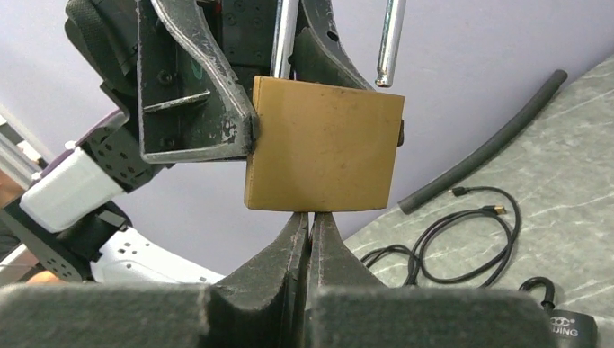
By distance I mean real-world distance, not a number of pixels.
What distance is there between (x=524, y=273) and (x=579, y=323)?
10.5cm

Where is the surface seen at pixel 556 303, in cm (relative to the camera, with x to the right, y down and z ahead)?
(26.2, 13.5, 39.2)

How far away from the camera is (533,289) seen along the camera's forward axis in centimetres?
41.8

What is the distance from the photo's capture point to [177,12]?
16.7cm

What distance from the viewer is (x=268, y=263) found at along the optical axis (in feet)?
0.30

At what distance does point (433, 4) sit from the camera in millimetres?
644

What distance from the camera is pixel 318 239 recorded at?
4.28 inches

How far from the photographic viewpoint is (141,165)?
31.0cm

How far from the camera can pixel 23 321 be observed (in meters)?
0.03

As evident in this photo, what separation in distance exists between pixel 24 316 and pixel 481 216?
603 millimetres

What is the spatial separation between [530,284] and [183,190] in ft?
1.90

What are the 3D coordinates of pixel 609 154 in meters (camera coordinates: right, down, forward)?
(0.406, -0.027, 0.495)

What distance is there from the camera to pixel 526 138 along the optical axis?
63.8cm

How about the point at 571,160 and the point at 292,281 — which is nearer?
the point at 292,281

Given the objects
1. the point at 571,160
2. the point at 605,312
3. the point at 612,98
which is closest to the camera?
the point at 605,312

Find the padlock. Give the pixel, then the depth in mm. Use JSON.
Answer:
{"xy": [323, 148], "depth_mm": 135}

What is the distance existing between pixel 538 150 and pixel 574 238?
0.20 meters

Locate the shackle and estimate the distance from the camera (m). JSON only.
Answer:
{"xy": [388, 36], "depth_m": 0.143}

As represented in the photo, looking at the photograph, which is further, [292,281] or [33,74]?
[33,74]
